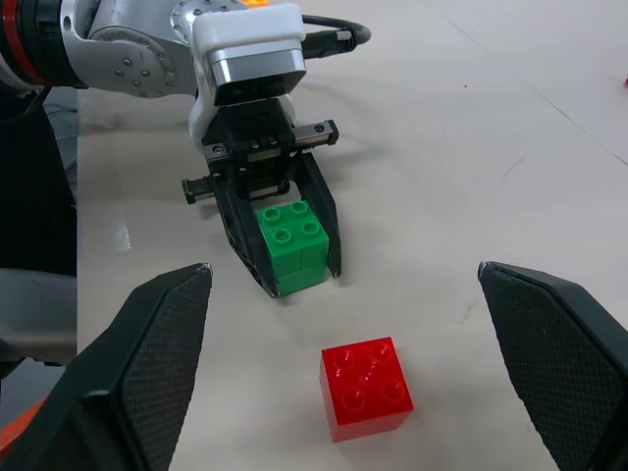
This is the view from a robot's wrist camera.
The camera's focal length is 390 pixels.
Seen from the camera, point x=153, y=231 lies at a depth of 24 cm.
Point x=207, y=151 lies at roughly 20 cm from the camera.
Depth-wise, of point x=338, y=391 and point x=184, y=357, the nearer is point x=184, y=357.
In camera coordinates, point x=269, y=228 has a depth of 20 cm.
